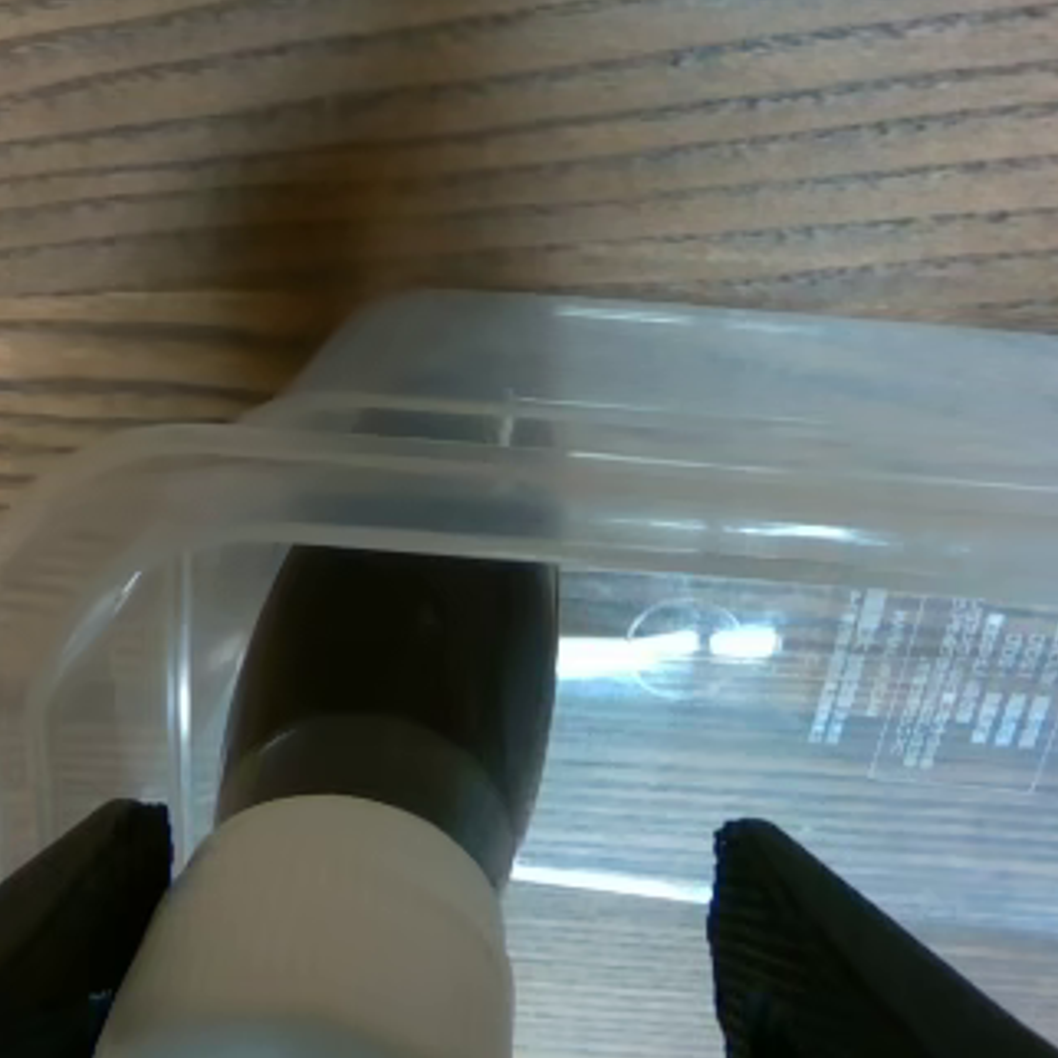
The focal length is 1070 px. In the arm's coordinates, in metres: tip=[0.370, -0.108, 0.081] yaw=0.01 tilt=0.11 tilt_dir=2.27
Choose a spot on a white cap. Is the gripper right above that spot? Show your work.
White cap: at (323, 961)
Where the gripper would land: (469, 493)
Error right in the picture ≈ -0.005 m
Error up in the picture ≈ 0.011 m, after correcting for the viewing angle (in raw pixels, the point is below the landing spot)
Picture right, in the arm's axes = (cos(yaw), sin(yaw)) = (cos(0.01), sin(0.01)) = (1.000, 0.010)
Picture up, in the arm's axes = (-sin(yaw), cos(yaw)) = (-0.010, 1.000)
Move = error right × picture right + error up × picture up = -0.005 × (1.000, 0.010) + 0.011 × (-0.010, 1.000) = (-0.005, 0.011) m
New position = tip + move = (0.370, -0.108) + (-0.005, 0.011) = (0.365, -0.097) m
Length of the move = √((-0.005)² + 0.011²) = 0.012 m
Lined up (within 0.02 m)? 0.012 < 0.02, so yes
